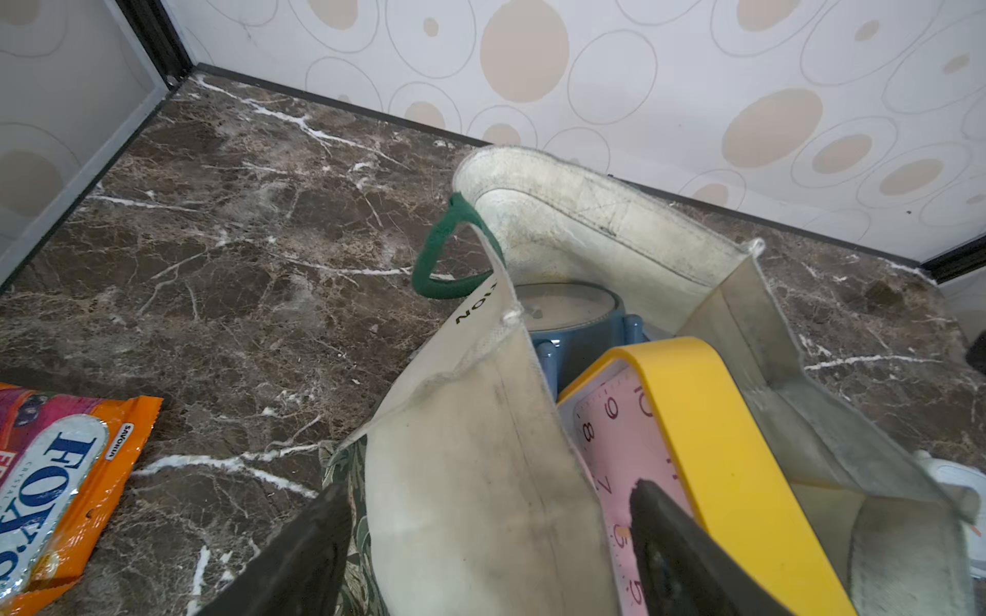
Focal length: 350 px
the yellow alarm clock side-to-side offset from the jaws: Right by 6.3 centimeters
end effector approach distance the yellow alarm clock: 3.3 centimeters
